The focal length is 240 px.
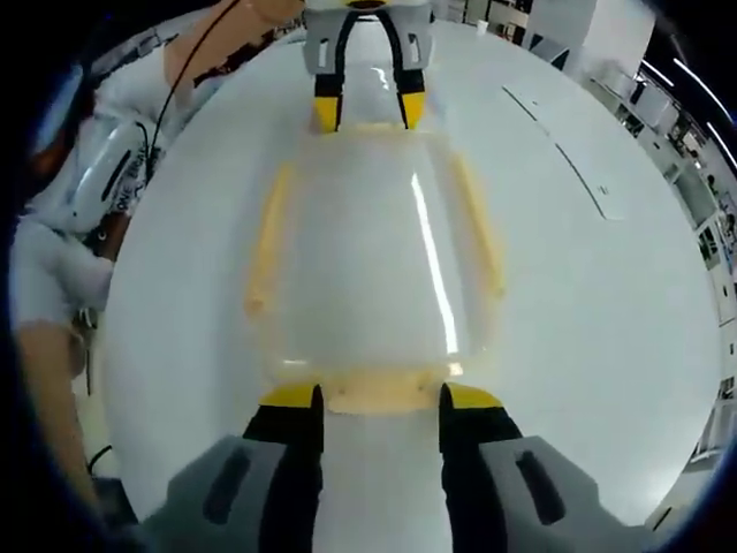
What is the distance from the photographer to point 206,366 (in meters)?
0.126

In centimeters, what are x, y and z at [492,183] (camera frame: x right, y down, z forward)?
(9.6, -8.4, 18.3)

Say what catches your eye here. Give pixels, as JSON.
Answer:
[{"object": "person", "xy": [52, 271]}]

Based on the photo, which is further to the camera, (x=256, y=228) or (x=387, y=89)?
(x=387, y=89)

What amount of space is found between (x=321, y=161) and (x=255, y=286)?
0.122 metres

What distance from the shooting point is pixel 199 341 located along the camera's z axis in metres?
0.132

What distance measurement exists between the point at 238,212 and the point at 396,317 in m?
0.153

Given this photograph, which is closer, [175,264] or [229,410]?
[229,410]

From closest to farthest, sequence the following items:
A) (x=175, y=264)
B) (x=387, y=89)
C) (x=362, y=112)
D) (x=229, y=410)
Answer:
(x=229, y=410) < (x=175, y=264) < (x=362, y=112) < (x=387, y=89)

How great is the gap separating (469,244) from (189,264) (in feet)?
0.722

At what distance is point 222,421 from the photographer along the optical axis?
113 mm

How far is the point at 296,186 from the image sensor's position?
18.1 cm

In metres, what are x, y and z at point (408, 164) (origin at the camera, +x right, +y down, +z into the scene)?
(0.023, -0.099, 0.189)

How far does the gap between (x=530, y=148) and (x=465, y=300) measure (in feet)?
0.706

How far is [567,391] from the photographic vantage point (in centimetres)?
11.8

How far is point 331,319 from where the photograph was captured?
0.140 m

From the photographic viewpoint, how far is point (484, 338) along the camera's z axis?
0.135m

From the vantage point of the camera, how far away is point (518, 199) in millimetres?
178
